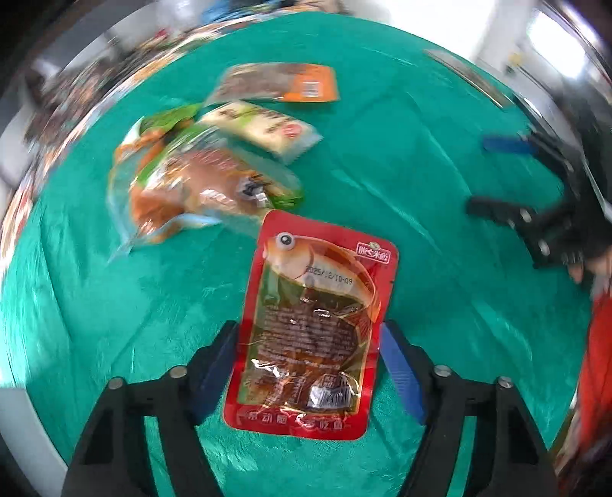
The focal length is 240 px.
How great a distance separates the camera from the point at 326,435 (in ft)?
0.286

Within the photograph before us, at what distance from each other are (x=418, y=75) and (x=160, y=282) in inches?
13.87

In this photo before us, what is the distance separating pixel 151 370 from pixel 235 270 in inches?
3.35

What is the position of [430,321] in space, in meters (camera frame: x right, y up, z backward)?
(0.070, -0.034, -0.120)

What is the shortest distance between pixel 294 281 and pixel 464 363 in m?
0.114

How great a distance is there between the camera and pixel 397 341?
3.48 inches

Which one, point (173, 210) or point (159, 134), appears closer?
point (173, 210)

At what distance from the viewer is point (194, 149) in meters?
0.127

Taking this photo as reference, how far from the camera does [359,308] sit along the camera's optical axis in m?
0.106

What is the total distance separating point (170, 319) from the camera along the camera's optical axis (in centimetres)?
11.9

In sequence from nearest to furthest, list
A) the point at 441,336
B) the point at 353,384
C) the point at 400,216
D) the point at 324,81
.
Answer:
1. the point at 353,384
2. the point at 441,336
3. the point at 400,216
4. the point at 324,81

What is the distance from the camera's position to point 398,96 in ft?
0.597

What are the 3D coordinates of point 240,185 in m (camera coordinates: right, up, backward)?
(-0.035, 0.040, -0.113)

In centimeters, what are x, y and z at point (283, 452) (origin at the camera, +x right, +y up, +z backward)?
(-1.4, -10.5, -9.8)

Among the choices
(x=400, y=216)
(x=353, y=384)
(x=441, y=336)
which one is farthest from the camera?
(x=400, y=216)

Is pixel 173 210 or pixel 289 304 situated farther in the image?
pixel 173 210

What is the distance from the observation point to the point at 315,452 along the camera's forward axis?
3.85 inches

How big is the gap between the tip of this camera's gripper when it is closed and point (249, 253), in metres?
0.052

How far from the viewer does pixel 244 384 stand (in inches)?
3.67

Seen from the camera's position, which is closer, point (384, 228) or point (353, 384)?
point (353, 384)

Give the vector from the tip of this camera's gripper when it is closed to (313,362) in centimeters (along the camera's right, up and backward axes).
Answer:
(0.2, -0.9, 3.3)

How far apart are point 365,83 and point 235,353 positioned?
0.263 m

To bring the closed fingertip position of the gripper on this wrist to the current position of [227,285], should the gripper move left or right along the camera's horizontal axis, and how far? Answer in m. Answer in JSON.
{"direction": "left", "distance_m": 0.045}

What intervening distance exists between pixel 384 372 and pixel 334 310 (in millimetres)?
48

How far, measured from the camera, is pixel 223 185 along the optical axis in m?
0.111

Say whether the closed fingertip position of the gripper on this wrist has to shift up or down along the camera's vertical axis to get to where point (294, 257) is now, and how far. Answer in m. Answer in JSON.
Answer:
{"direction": "up", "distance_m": 0.037}

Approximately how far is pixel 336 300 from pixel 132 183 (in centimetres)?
17.0
